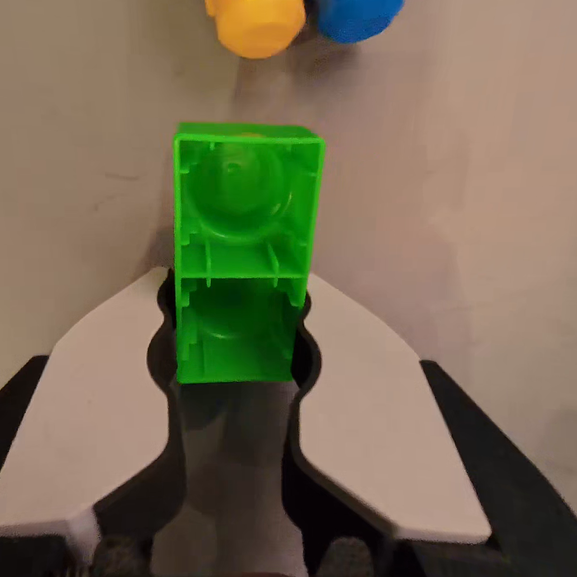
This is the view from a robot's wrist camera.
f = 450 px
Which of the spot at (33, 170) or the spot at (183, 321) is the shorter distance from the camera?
the spot at (183, 321)
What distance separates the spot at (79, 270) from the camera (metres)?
0.15 metres
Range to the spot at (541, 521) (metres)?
0.07 metres
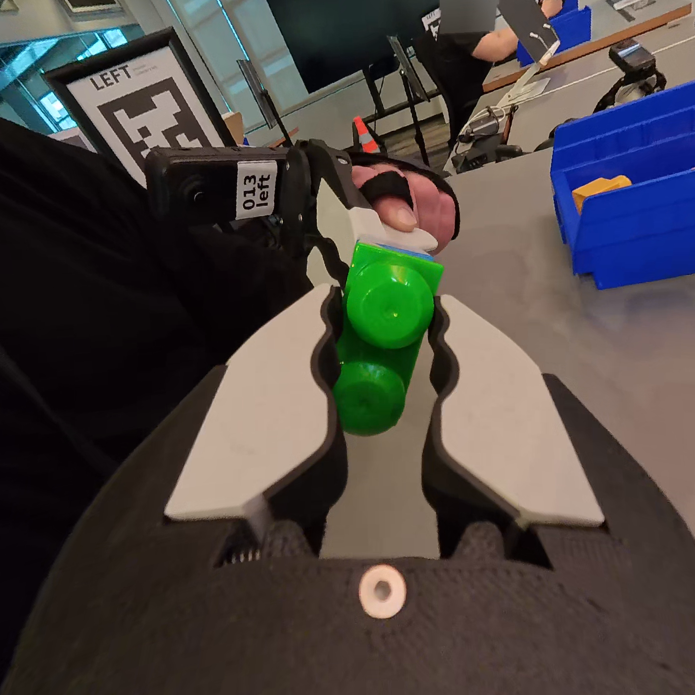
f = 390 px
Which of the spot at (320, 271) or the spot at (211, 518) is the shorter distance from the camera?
the spot at (211, 518)
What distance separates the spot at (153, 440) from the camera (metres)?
0.08 metres
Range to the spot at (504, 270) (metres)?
0.43 metres
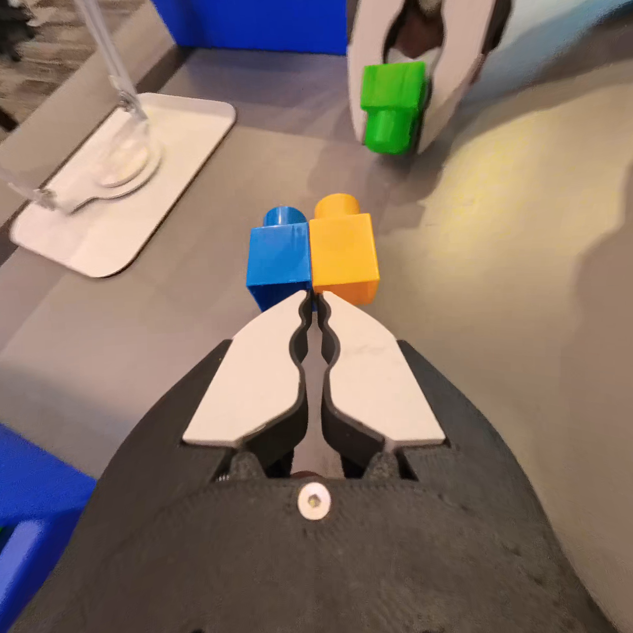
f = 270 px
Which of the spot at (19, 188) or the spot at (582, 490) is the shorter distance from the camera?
the spot at (582, 490)
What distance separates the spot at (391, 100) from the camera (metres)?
0.15 metres
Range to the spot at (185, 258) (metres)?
0.22 metres
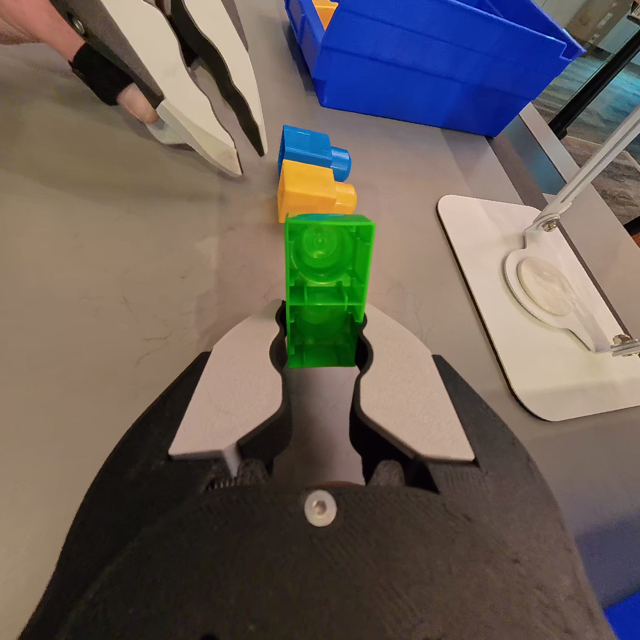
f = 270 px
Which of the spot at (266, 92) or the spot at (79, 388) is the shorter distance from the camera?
the spot at (79, 388)
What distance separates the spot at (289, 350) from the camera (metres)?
0.11 metres
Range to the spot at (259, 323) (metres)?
0.11 metres
